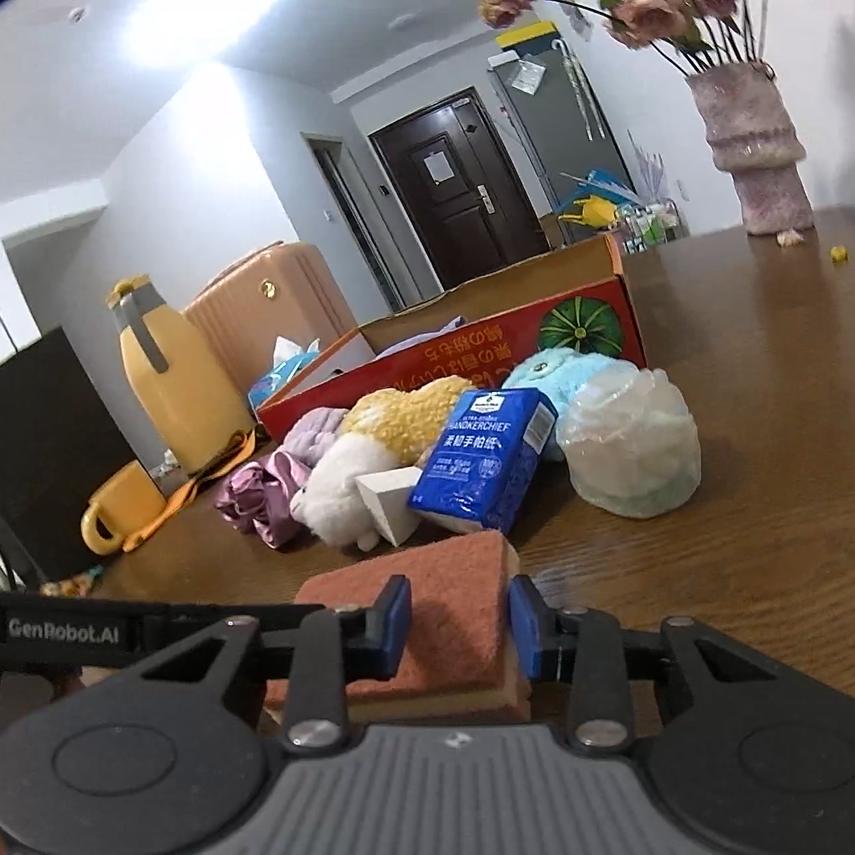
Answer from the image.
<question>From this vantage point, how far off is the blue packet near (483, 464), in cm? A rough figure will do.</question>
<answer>~23 centimeters</answer>
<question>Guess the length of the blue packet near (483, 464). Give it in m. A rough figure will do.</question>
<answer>~0.08 meters</answer>
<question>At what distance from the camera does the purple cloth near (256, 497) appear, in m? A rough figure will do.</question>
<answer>~0.31 meters</answer>
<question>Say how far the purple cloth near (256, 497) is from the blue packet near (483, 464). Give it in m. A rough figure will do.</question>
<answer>~0.17 meters</answer>
